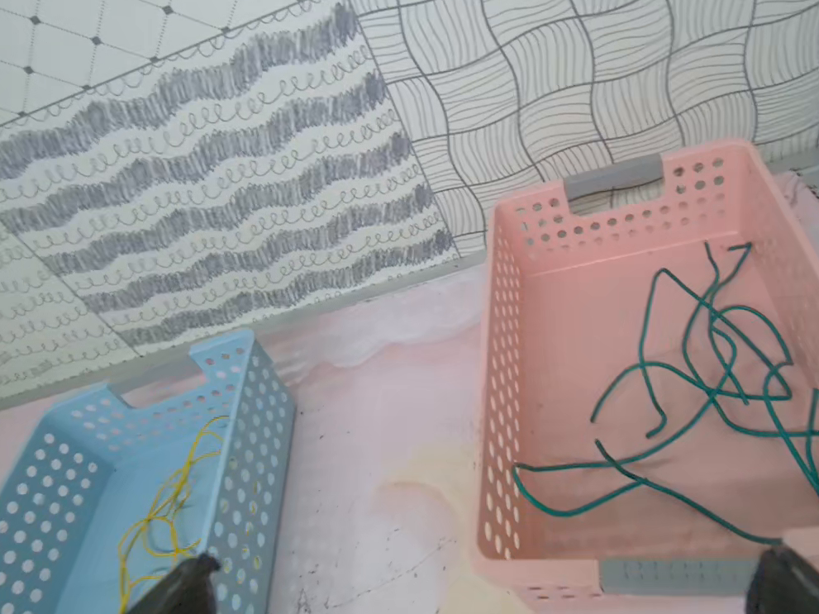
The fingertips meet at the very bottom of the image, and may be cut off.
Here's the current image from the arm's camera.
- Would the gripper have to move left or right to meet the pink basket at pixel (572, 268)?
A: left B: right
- B
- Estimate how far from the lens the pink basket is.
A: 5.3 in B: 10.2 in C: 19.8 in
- C
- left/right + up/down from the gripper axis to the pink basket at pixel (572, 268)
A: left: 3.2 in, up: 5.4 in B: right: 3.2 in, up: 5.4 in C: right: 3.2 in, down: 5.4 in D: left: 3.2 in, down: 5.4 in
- C
